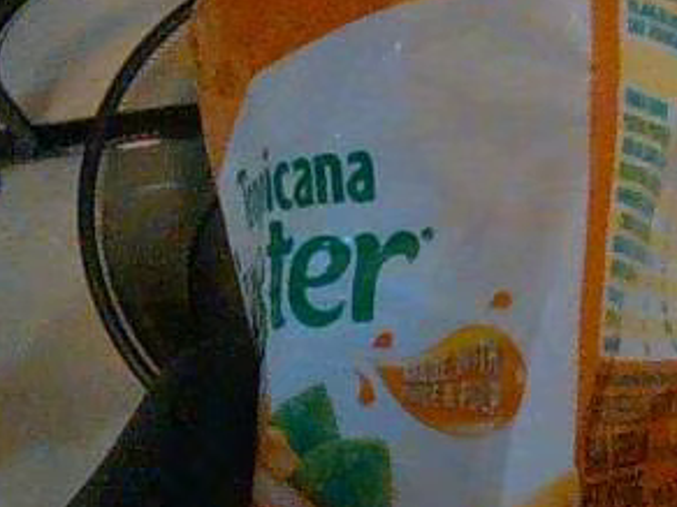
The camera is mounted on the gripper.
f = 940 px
- Nearer to camera: pixel column 214, row 408, or pixel column 86, row 167?
(A) pixel column 214, row 408
(B) pixel column 86, row 167
- (A)
- For this image, determine the depth of pixel column 346, row 422.
(A) 50 millimeters
(B) 116 millimeters
(C) 76 millimeters
(D) 177 millimeters
- (C)
- How far is pixel column 550, row 399 to pixel column 86, row 167?
(A) 1427 millimeters
(B) 269 millimeters
(C) 469 millimeters
(D) 818 millimeters
- (C)
- Can you tell how far pixel column 441, row 133 is from the camera?
(A) 508 millimeters
(B) 271 millimeters
(C) 77 millimeters
(D) 144 millimeters
- (C)
- What is the depth value of pixel column 550, row 399?
(A) 118 millimeters
(B) 74 millimeters
- (B)
- Find the depth of pixel column 267, row 431.
(A) 81 millimeters
(B) 119 millimeters
- (A)
